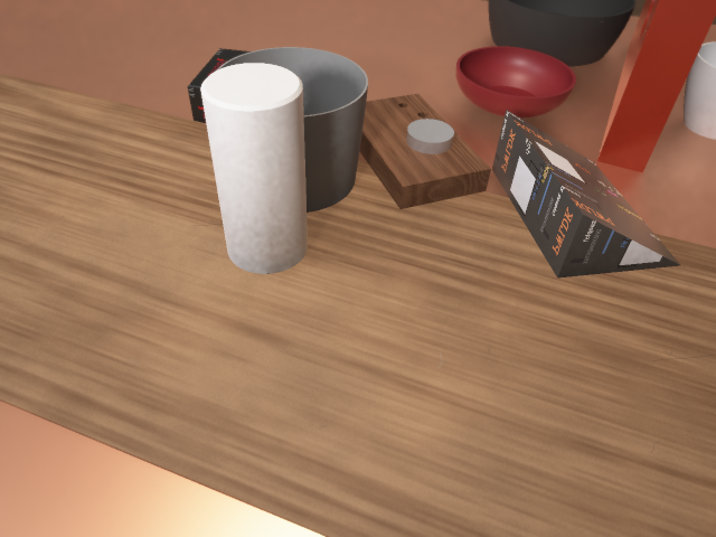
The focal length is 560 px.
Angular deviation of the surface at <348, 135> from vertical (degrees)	4 deg
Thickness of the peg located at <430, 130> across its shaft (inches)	1.1 inches
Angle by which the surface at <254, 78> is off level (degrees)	0 deg
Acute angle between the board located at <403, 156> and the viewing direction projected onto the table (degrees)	23 deg
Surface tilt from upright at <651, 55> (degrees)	0 deg
